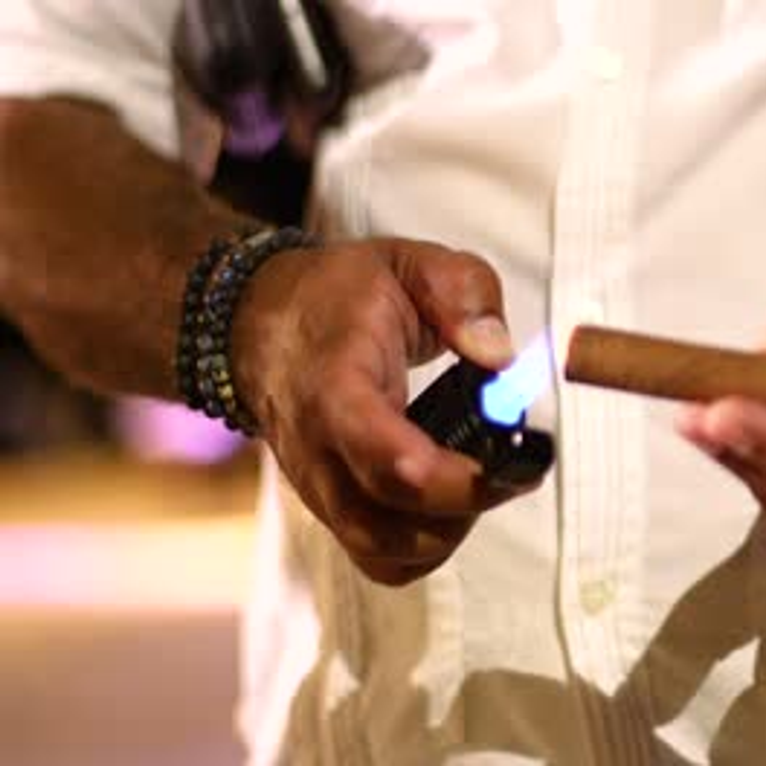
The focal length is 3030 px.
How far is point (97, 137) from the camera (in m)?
1.08
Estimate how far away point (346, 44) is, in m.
1.12
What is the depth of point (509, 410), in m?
0.89
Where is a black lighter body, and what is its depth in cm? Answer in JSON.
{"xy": [483, 433], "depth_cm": 87.8}
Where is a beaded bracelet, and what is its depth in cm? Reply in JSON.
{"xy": [219, 317], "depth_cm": 97.4}
